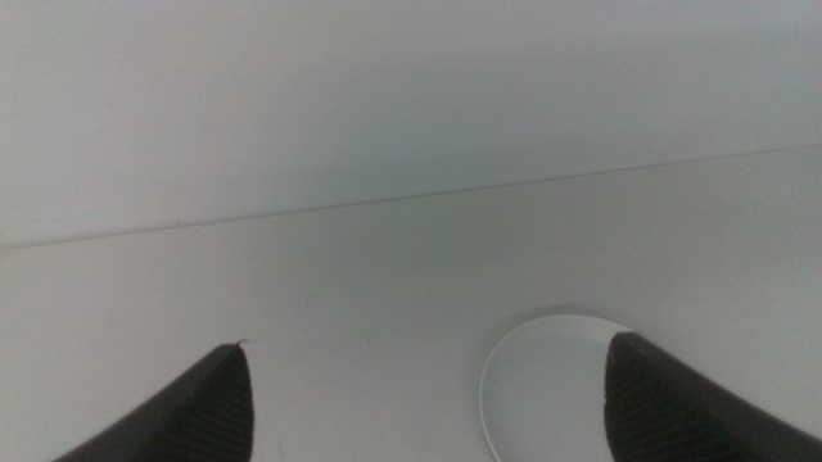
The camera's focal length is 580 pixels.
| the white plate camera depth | 49.6 cm |
